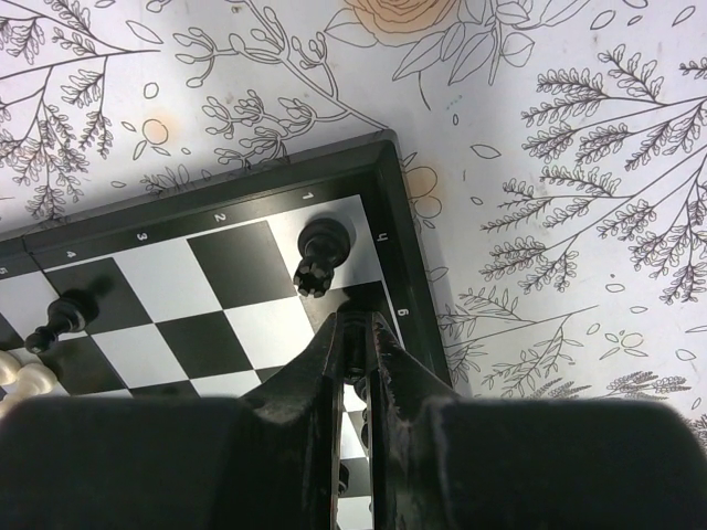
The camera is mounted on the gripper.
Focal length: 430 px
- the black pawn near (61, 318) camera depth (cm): 16.5
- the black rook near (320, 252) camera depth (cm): 13.4
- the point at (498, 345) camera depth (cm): 18.5
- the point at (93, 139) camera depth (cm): 15.4
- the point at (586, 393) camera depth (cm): 19.5
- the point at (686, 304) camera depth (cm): 16.7
